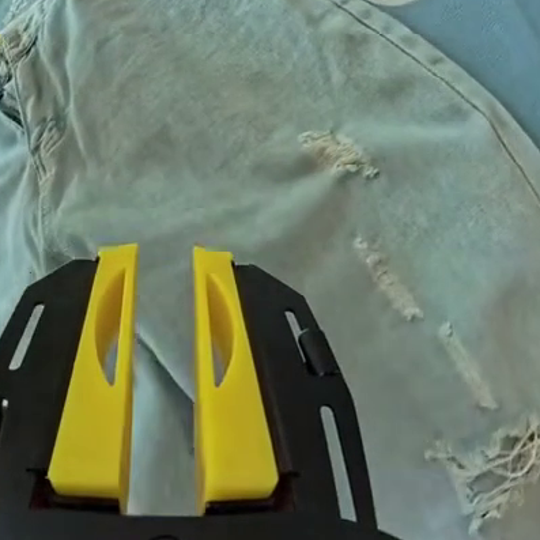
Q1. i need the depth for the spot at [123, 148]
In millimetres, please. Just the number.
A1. 272

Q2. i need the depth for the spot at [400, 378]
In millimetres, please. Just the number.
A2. 227

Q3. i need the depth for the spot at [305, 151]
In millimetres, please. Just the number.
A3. 252

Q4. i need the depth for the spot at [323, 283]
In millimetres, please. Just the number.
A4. 243

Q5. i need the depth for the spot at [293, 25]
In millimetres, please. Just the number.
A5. 260

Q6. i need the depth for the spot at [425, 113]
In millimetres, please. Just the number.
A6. 236

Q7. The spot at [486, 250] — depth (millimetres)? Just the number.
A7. 222

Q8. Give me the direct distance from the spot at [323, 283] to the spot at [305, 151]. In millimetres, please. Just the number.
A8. 87

